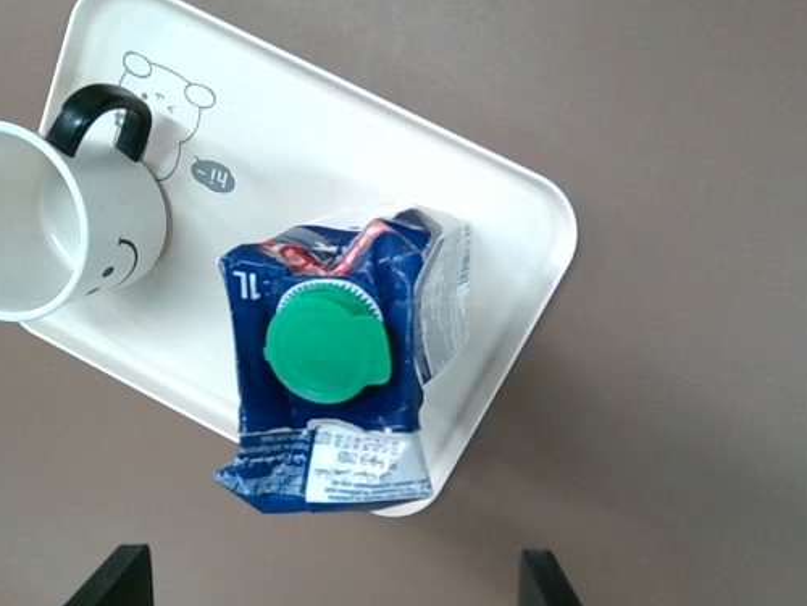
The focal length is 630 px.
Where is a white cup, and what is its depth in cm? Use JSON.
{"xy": [33, 225], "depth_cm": 36.8}
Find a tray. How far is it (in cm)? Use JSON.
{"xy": [267, 144], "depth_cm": 35.3}
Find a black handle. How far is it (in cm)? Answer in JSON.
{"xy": [97, 99], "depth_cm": 29.6}
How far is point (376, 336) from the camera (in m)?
0.160
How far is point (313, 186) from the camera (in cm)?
35.4
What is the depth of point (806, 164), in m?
0.311
